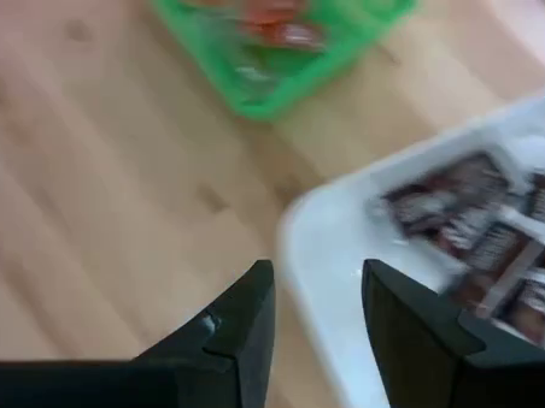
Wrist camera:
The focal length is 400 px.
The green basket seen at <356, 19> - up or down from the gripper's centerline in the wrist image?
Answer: up
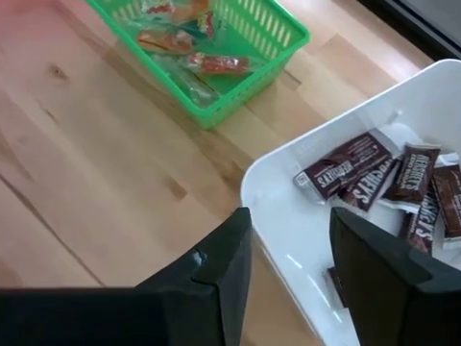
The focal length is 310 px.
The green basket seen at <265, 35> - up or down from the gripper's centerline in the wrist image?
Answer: up
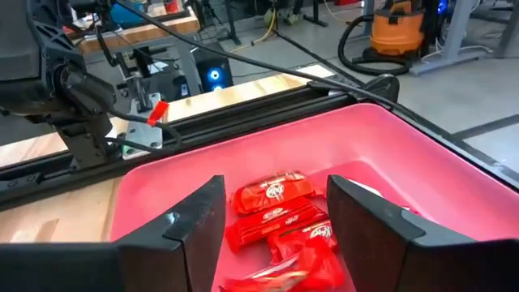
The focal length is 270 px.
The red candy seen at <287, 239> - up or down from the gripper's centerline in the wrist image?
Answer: down
